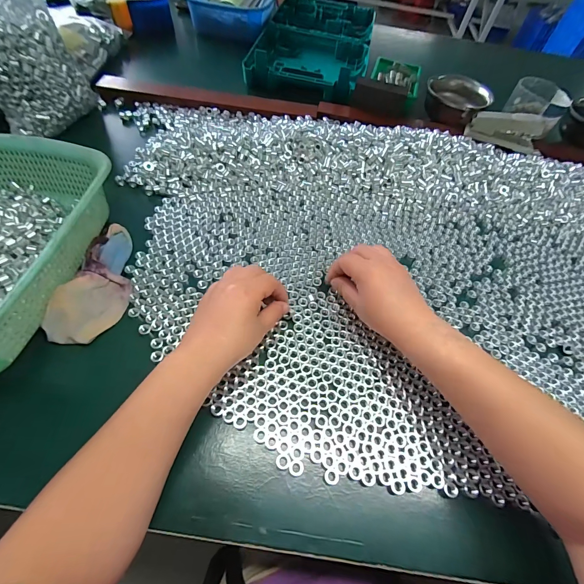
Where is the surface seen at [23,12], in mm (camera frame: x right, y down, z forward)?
(-352, -369, 425)

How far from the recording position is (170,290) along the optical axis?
37.6cm

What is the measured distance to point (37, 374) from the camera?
0.33 metres

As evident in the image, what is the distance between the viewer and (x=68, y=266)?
0.35 m

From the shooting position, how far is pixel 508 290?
0.41 metres

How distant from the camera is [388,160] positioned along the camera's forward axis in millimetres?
501

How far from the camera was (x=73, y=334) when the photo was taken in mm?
333

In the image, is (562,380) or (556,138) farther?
(556,138)

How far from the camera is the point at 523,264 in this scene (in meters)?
0.44

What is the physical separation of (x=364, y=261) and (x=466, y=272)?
18.6 centimetres

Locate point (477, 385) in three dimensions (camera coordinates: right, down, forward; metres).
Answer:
(0.156, 0.078, 0.259)

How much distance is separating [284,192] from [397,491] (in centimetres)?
40.5

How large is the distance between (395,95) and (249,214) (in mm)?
377

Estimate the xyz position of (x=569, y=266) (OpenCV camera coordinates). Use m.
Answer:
(0.403, -0.037, 0.444)

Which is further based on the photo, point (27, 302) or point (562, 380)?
point (562, 380)

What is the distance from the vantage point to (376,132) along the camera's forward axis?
51.0 centimetres

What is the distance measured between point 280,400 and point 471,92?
0.68m

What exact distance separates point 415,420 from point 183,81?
100.3cm

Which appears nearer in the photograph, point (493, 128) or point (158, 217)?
point (158, 217)

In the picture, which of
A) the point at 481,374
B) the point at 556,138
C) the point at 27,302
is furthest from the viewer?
the point at 556,138

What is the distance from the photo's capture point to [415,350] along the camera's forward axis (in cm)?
29.3

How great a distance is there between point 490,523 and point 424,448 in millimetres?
77

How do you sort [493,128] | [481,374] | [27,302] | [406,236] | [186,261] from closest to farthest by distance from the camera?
[481,374], [27,302], [186,261], [406,236], [493,128]
